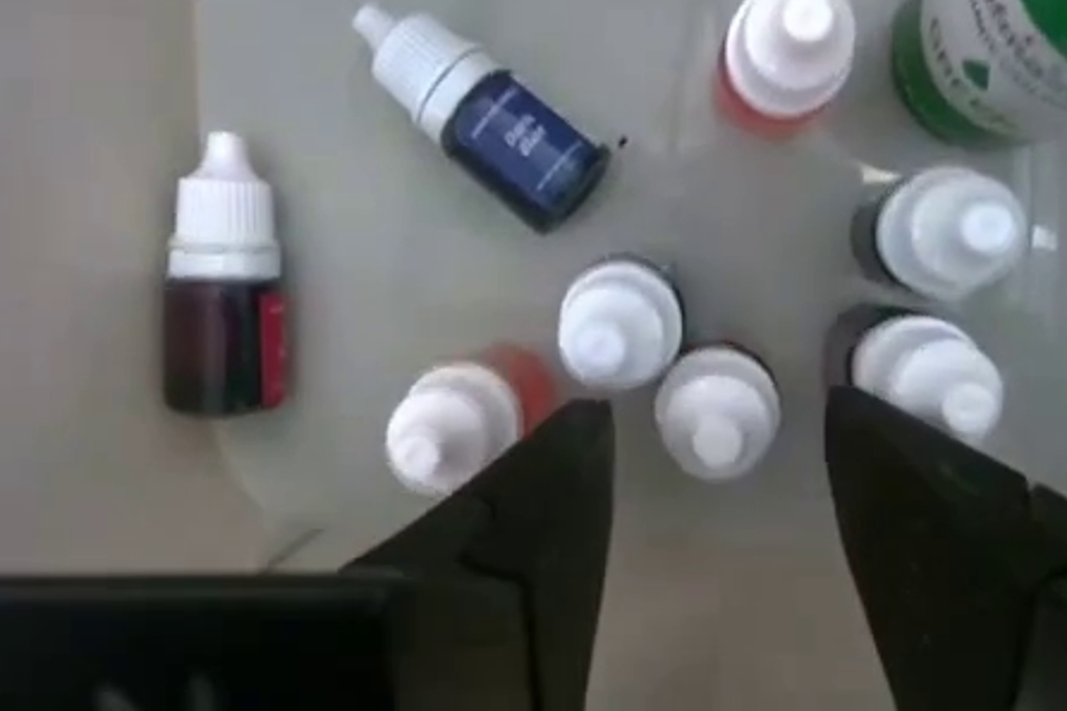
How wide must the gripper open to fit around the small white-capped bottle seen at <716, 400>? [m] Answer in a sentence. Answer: A gripper closing on the small white-capped bottle seen at <716, 400> needs an opening of about 0.018 metres.
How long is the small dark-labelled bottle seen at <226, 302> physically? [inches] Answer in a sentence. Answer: Based on the photo, the length of the small dark-labelled bottle seen at <226, 302> is estimated at 1.9 inches.
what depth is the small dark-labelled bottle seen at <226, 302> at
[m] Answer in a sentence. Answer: The small dark-labelled bottle seen at <226, 302> is at a depth of 0.130 metres.
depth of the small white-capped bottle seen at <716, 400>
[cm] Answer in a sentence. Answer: The small white-capped bottle seen at <716, 400> is at a depth of 10.4 centimetres.
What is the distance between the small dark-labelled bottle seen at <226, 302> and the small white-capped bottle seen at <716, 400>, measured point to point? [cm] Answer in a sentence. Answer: The Euclidean distance from the small dark-labelled bottle seen at <226, 302> to the small white-capped bottle seen at <716, 400> measures 8.6 centimetres.
